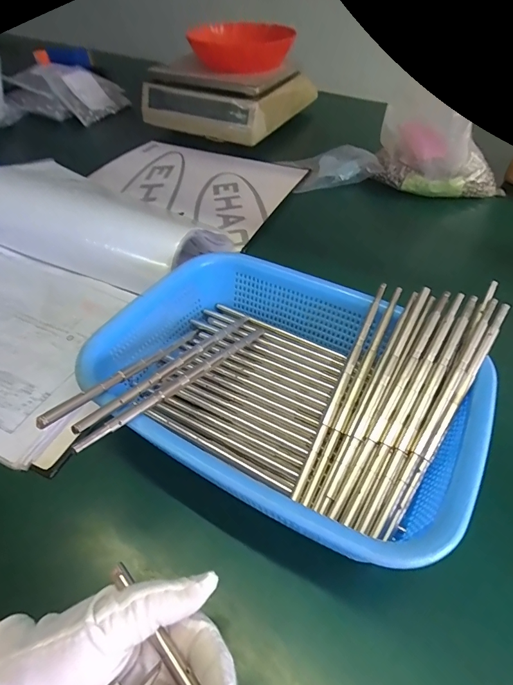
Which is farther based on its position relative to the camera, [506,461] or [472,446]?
[506,461]

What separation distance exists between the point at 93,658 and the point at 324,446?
0.183 meters

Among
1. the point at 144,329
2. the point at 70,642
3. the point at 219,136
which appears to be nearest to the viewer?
the point at 70,642

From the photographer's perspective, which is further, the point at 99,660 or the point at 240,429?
the point at 240,429

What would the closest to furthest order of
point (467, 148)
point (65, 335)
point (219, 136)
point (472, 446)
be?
point (472, 446) → point (65, 335) → point (467, 148) → point (219, 136)

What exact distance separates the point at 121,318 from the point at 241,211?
0.331 metres

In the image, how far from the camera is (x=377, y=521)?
0.261 meters

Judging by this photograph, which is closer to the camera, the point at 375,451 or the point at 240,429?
the point at 375,451

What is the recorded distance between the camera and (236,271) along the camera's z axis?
16.16 inches

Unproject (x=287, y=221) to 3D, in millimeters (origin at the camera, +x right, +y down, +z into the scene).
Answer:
(49, -190, 613)

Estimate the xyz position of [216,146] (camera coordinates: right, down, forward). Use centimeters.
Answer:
(-8.4, -41.1, 82.2)

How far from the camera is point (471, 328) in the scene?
30.8cm

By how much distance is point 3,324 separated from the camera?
39.5 centimetres

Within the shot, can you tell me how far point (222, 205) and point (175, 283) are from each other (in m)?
0.283

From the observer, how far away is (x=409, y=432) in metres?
0.282

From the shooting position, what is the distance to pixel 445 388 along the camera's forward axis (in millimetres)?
291

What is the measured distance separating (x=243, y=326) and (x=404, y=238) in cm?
41.9

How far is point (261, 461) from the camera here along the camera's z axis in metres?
0.302

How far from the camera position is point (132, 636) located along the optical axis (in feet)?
0.607

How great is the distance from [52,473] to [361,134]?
0.990 meters

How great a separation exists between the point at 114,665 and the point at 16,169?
511 mm

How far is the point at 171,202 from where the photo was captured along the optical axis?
0.625m

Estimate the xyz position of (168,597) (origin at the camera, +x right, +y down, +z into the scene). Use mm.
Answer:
(-44, 125, 193)
